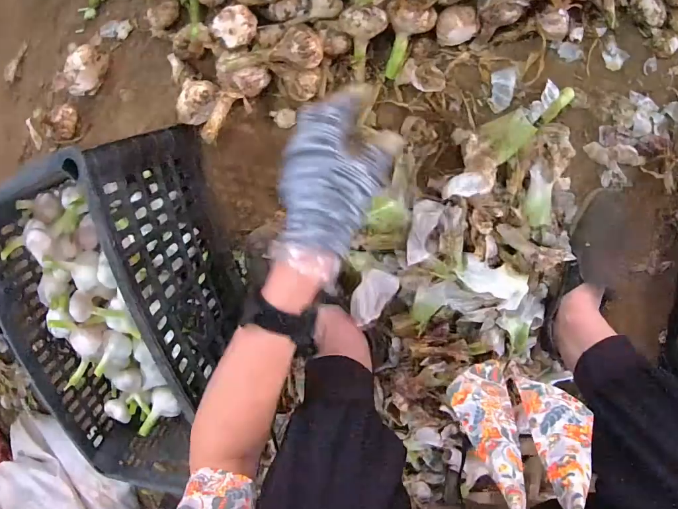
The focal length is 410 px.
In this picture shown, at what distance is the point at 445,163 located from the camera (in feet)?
1.571

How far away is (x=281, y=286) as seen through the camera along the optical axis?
0.308 meters

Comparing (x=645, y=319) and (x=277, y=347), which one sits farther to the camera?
(x=645, y=319)

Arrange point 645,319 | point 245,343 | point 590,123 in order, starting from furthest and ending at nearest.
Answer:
point 645,319, point 590,123, point 245,343

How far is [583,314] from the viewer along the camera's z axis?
0.425 metres

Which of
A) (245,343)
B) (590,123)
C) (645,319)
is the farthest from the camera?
(645,319)

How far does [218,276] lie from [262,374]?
0.253 metres

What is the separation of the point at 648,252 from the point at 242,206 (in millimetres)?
588

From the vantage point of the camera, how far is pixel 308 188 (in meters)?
0.301

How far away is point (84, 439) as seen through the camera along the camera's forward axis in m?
0.507

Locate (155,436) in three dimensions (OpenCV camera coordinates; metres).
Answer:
(-0.304, 0.301, 0.569)

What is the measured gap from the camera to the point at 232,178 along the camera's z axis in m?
0.516

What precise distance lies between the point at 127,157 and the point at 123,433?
0.456m

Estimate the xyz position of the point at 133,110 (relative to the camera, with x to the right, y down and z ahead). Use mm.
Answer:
(-302, -195, 506)

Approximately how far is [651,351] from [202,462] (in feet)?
2.194

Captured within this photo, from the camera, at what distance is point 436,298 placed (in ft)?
1.687

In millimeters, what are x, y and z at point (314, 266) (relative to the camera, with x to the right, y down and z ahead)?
(-18, 9, 300)

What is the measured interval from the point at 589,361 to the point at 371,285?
280mm

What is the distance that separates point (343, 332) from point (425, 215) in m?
0.173

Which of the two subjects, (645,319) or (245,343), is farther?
(645,319)

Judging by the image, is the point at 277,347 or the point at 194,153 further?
the point at 194,153

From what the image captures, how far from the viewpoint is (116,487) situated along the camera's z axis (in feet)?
2.706

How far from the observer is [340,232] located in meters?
0.302
